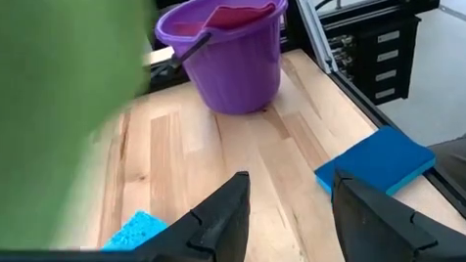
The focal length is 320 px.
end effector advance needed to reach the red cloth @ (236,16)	28cm
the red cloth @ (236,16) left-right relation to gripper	left
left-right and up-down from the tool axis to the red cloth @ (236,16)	left by 4cm / up by 5cm
